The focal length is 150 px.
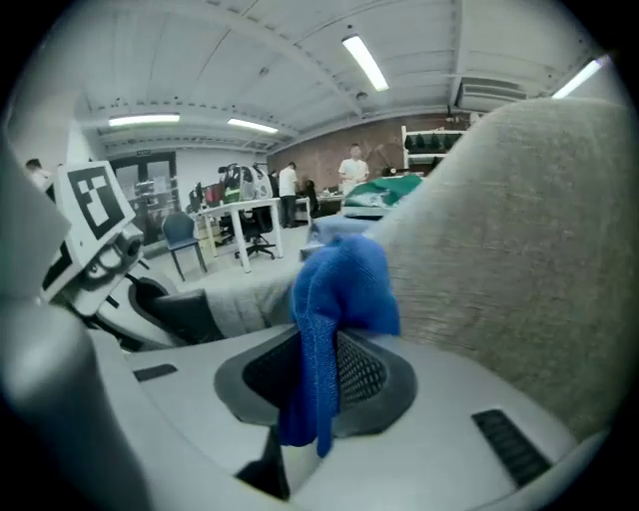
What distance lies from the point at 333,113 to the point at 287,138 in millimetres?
1766

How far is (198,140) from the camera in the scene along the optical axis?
2736 mm

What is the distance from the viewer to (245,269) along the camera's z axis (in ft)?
5.386

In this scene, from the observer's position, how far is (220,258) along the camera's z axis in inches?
84.55

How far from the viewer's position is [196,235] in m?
2.633

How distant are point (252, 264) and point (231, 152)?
4.265 meters

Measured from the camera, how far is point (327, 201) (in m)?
3.796

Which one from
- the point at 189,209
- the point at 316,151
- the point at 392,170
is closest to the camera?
the point at 392,170

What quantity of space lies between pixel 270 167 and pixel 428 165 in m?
5.068

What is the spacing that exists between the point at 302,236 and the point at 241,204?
1.832 m

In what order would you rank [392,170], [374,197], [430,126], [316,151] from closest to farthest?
[374,197], [392,170], [430,126], [316,151]

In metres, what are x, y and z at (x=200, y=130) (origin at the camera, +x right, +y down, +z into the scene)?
(-2.772, -2.766, 2.360)

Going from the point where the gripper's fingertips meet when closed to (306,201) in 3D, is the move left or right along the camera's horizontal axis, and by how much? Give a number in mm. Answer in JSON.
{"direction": "left", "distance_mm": 365}

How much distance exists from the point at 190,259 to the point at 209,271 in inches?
39.03

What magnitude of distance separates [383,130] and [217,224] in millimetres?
4429

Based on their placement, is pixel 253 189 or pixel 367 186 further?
pixel 253 189

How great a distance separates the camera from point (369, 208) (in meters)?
0.239

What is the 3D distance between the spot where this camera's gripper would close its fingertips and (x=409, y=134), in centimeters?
335.3

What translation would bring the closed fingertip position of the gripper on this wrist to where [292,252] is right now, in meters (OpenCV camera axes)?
(-0.416, -0.020, 2.135)

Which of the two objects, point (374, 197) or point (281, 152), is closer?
point (374, 197)

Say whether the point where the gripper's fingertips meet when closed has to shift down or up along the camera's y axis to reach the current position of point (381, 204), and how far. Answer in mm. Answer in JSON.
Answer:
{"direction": "up", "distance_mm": 127}

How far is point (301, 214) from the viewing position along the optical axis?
482.3 centimetres

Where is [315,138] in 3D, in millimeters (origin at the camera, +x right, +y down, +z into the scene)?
(-150, -3227, 3781)

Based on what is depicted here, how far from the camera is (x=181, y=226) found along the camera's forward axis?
63.33 inches

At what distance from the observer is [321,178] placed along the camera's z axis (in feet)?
13.379

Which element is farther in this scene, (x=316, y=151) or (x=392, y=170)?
(x=316, y=151)

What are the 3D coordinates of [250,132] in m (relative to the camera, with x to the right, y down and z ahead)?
(-1.948, -3.273, 3.343)
